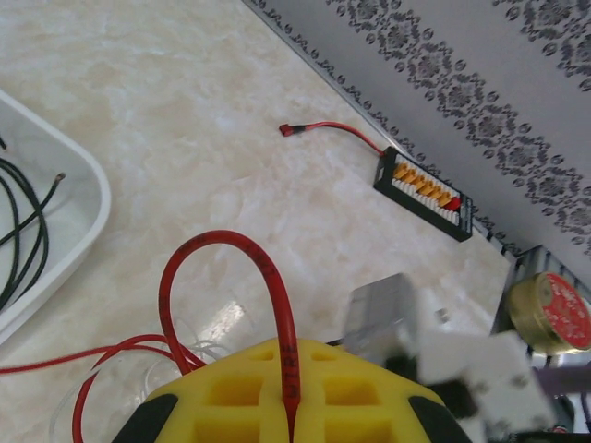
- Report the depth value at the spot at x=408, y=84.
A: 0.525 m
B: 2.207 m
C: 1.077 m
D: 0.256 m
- A
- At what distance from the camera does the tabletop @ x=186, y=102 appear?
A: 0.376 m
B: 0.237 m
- A
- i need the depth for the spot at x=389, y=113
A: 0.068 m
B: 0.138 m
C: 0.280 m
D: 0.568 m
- D
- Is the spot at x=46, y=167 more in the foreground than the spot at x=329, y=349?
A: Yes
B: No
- B
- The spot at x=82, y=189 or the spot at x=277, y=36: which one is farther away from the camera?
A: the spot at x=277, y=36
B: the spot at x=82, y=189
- A
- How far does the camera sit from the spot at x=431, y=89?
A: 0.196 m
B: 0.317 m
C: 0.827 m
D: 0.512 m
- D
